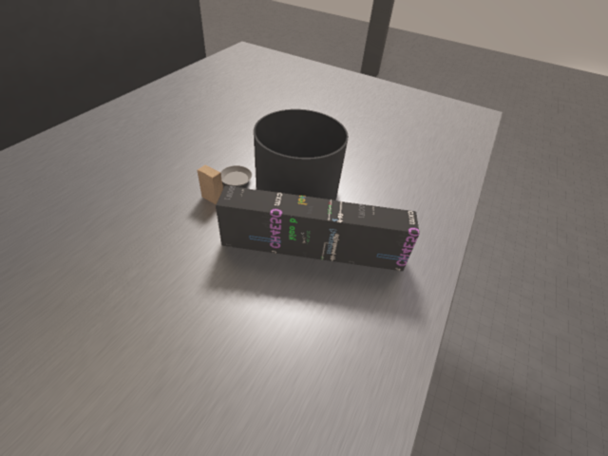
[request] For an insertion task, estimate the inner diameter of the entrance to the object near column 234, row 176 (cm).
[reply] 5.0
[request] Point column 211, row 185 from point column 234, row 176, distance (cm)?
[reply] 7.6
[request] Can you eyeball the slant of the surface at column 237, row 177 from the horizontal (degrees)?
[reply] 0
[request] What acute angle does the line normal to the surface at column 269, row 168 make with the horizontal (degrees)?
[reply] 1
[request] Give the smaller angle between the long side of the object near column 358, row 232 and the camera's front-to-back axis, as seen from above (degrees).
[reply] 87
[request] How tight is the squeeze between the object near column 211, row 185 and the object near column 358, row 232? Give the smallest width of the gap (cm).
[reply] 4.7
